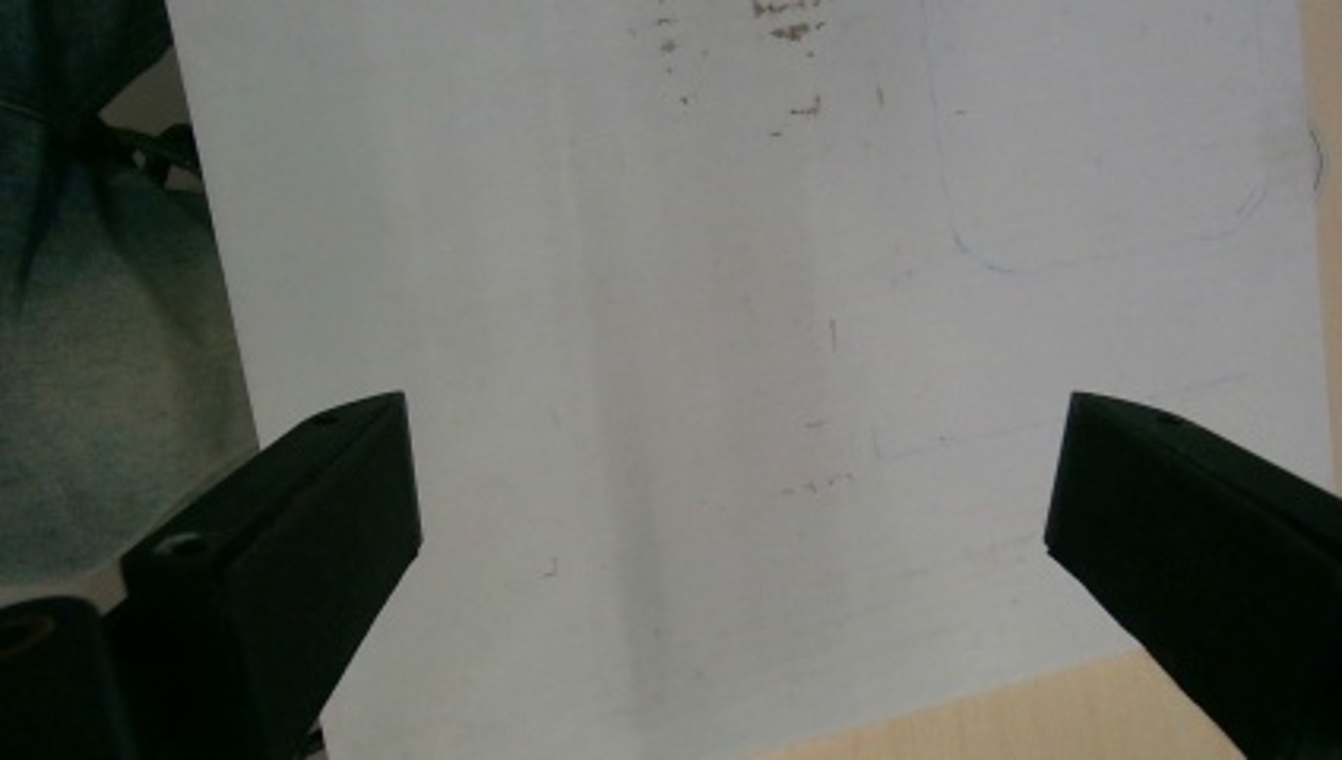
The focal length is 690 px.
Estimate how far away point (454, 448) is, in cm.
27.8
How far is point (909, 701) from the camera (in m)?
0.318
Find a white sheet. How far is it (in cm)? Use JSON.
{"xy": [713, 318], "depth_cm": 29.3}
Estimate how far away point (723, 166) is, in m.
0.290
